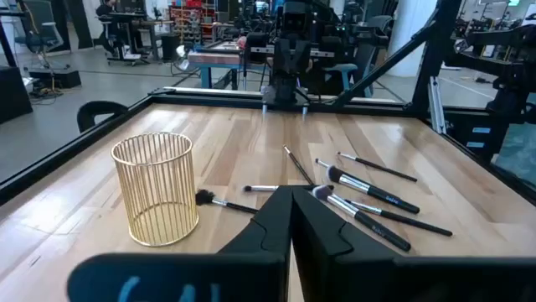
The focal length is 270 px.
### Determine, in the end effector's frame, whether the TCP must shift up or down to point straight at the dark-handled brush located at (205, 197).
down

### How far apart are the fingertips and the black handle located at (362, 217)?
257 mm

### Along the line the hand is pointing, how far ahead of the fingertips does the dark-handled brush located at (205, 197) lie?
223 mm

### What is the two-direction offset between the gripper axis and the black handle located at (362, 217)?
right by 103 mm, then down by 133 mm

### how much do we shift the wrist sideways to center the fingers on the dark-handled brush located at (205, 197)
left by 97 mm

